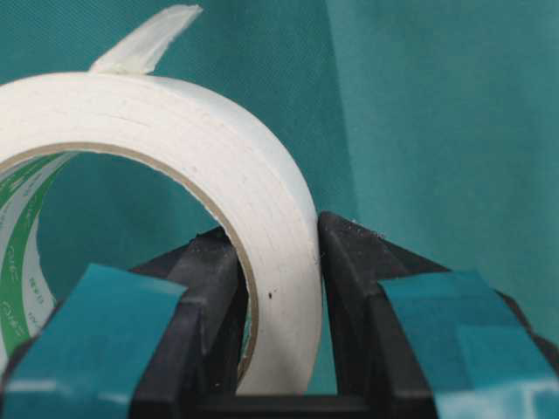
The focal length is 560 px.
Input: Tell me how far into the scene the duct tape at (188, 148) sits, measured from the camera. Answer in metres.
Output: Roughly 0.117 metres.
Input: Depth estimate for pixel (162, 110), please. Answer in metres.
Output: Roughly 0.115 metres.
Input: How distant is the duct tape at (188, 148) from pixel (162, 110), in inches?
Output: Roughly 0.4 inches.
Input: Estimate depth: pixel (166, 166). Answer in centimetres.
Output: Roughly 11.8 centimetres.
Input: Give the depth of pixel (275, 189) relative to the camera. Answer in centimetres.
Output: Roughly 12.0 centimetres.
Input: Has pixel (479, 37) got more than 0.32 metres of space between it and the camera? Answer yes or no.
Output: No.
